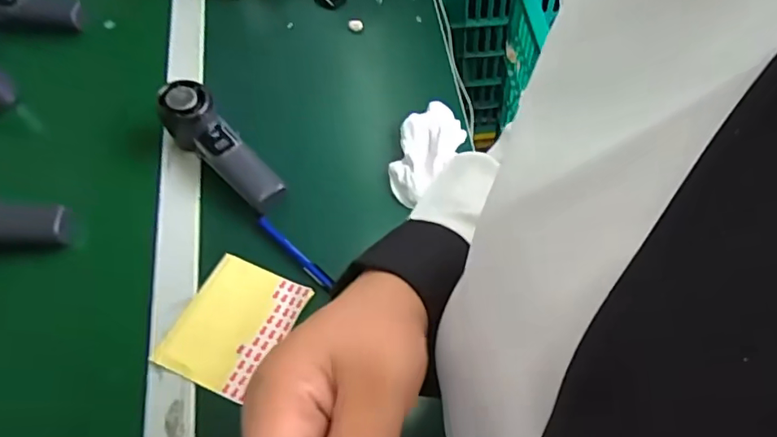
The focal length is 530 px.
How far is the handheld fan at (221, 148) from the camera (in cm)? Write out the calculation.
Opposite edges: (165, 85), (267, 209)
Actual size ≈ 16.6 cm
Apparent size = √((267 - 165)² + (209 - 85)²) = 161 px
Depth = focal length · actual size / apparent size = 530 · 16.6 / 161 = 54.6 cm
